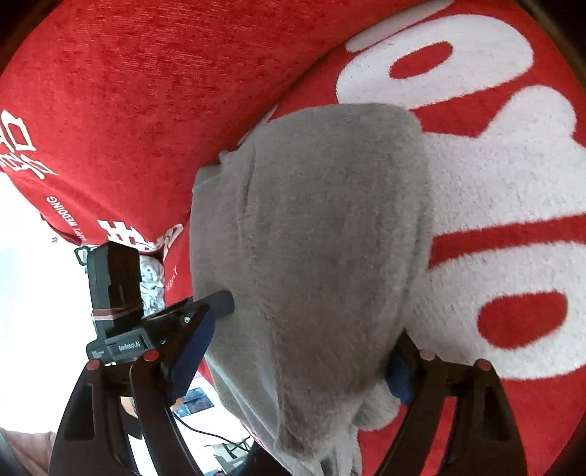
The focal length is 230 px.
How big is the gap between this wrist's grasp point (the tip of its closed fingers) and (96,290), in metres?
0.178

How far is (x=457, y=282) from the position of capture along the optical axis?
84 millimetres

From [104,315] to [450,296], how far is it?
256 millimetres

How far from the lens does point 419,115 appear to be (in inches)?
3.75

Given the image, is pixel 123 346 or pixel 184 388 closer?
pixel 184 388

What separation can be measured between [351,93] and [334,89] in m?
0.021

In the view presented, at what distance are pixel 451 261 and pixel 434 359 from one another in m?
0.047

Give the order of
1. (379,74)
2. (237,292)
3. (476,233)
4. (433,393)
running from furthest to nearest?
(237,292) > (379,74) > (476,233) > (433,393)

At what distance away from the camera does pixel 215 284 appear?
0.191 metres

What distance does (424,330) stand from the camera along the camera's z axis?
0.314 ft

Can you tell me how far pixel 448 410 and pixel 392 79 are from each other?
20.3 cm

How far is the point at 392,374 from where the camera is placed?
0.083m

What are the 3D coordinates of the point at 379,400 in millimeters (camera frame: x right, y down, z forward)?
(50, 83, 95)

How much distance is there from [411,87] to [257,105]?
13.8cm

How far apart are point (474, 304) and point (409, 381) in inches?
1.94

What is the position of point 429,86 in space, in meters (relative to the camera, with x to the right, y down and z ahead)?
(0.082, -0.094, 0.086)

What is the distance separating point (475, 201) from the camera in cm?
7.7

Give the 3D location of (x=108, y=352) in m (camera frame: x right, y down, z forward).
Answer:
(-0.170, 0.098, 0.147)

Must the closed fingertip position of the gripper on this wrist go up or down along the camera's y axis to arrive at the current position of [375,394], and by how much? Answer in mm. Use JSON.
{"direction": "down", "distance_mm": 41}

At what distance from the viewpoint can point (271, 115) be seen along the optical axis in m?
0.200

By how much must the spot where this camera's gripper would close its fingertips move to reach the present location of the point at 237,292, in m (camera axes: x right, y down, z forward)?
(-0.039, -0.003, 0.040)

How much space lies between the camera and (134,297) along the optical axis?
183 millimetres

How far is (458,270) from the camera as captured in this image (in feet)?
0.277

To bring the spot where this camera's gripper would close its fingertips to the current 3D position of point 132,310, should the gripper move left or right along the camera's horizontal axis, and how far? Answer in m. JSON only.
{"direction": "left", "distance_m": 0.149}

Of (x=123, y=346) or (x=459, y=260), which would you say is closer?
(x=459, y=260)

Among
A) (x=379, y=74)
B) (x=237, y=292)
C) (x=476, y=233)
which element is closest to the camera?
(x=476, y=233)
